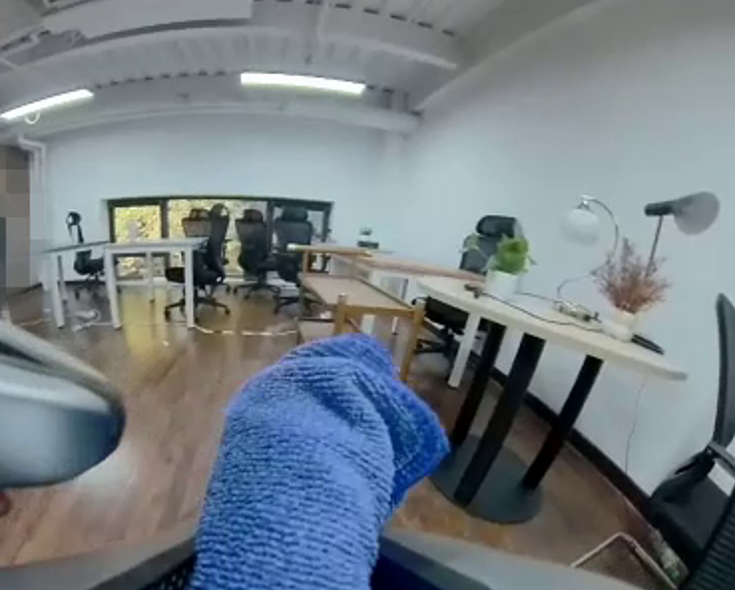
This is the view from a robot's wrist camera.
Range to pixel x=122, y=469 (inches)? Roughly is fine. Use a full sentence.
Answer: Pixel x=122, y=469 appears at a camera distance of 29in.
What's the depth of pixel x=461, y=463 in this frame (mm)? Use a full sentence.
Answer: Along the camera's viewing axis, pixel x=461, y=463 is 1201mm out.
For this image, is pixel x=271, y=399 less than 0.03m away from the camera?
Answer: No
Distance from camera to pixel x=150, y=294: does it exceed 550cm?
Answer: No
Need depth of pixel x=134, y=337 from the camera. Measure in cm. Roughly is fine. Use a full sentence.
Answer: Looking through the camera, pixel x=134, y=337 is about 195cm away.
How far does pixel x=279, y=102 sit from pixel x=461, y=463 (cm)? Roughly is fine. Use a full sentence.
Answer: As the crow flies, pixel x=461, y=463 to pixel x=279, y=102 is 415cm.
